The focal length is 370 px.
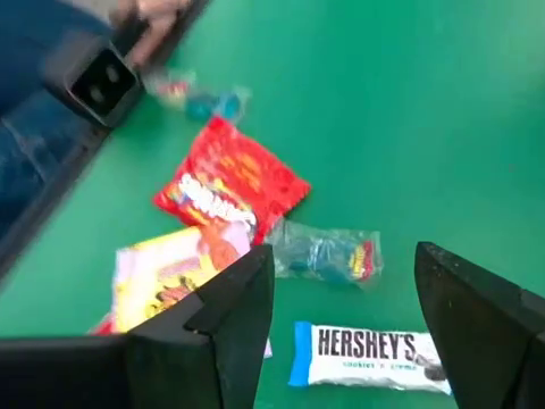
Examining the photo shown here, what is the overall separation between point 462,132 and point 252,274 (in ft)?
0.68

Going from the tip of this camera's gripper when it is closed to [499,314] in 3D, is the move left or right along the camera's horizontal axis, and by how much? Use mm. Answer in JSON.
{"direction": "right", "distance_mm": 20}

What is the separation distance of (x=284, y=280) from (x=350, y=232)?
49mm

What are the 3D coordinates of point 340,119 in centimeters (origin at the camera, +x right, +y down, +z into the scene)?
(4.7, -5.8, 25.2)

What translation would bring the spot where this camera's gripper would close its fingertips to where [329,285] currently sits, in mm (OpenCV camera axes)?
(13, 29, 107)

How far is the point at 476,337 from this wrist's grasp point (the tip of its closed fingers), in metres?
0.04

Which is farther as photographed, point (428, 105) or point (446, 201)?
point (428, 105)

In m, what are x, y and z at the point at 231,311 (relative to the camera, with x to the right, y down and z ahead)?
(-0.007, 0.019, 0.068)

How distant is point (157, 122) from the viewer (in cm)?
28.1

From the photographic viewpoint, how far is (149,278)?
0.708 ft

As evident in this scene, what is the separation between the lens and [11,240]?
0.27 meters

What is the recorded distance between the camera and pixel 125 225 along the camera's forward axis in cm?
25.5

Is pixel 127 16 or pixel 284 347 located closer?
pixel 284 347

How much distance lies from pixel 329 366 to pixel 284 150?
5.43 inches

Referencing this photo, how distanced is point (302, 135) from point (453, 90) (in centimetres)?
10.9

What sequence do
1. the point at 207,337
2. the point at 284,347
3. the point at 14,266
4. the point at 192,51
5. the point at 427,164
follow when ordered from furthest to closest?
the point at 192,51, the point at 14,266, the point at 427,164, the point at 284,347, the point at 207,337

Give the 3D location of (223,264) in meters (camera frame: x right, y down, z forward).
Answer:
(-0.028, 0.034, 0.217)

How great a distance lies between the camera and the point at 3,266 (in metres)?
0.26

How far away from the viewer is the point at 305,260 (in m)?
0.22

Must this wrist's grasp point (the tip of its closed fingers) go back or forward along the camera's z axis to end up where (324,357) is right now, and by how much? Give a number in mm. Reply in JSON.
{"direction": "forward", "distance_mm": 82}

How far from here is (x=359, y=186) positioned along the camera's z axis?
0.762 ft

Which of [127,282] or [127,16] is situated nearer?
[127,282]

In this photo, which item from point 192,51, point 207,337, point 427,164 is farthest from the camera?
point 192,51

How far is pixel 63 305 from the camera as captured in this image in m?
0.24

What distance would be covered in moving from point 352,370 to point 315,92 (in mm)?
183

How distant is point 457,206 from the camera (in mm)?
215

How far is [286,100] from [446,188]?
4.95 inches
